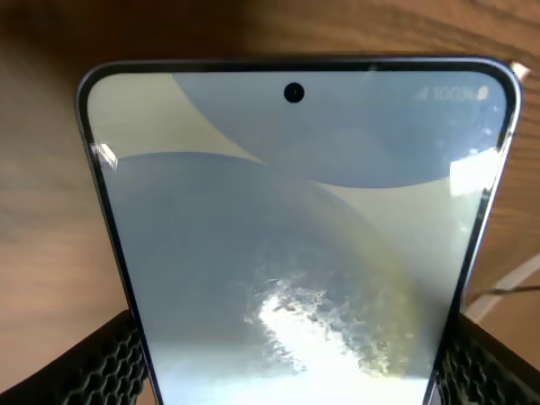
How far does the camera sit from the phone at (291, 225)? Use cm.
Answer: about 7.3 cm
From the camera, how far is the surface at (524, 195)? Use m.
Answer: about 0.301 m
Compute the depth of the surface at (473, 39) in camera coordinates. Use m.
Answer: about 0.146 m
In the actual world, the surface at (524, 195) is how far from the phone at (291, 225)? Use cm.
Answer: about 31.1 cm
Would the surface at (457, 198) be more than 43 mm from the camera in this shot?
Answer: yes
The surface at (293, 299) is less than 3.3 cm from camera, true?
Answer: no
